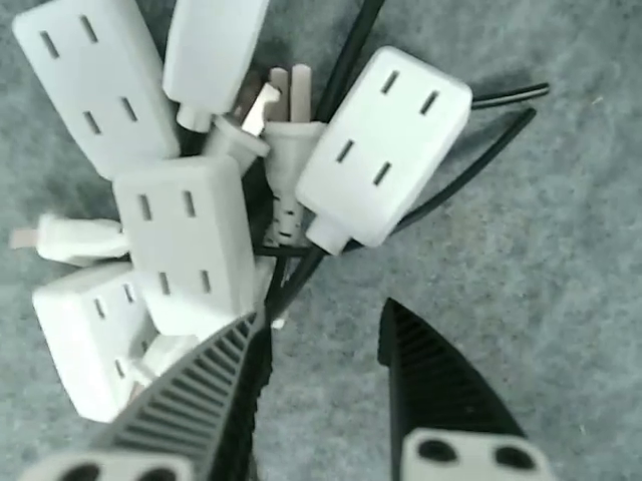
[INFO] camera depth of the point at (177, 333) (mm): 150
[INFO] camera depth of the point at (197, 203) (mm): 130
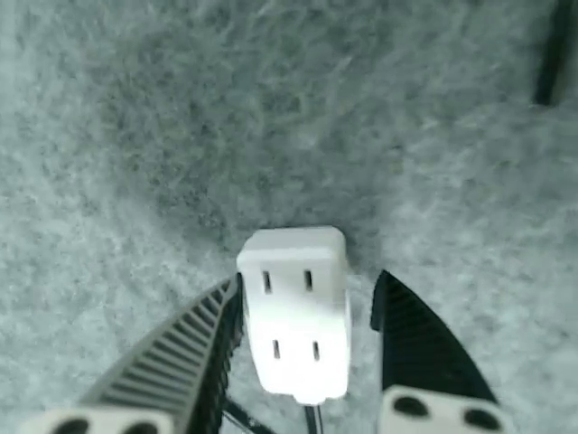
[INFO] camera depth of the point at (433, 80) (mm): 119
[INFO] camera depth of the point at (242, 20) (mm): 120
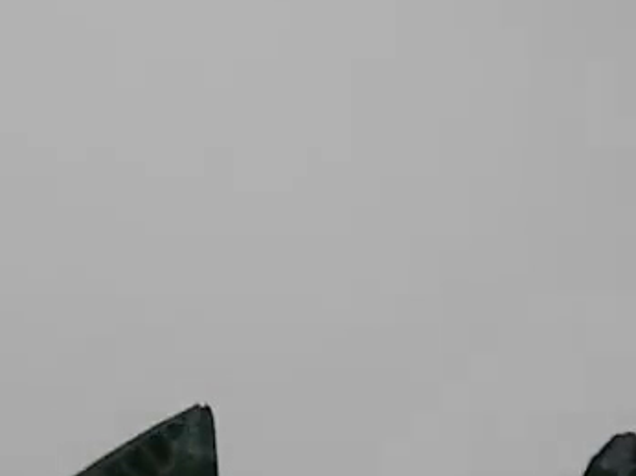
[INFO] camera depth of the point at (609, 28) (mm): 471
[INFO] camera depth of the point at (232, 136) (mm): 442
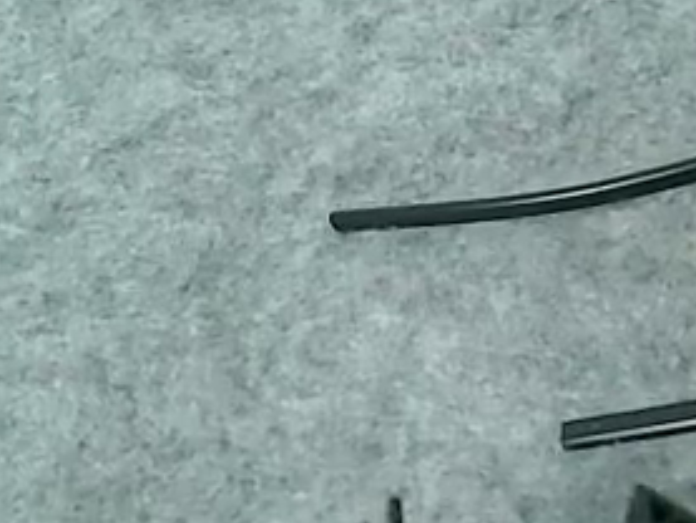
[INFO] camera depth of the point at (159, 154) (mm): 212
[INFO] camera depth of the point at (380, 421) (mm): 170
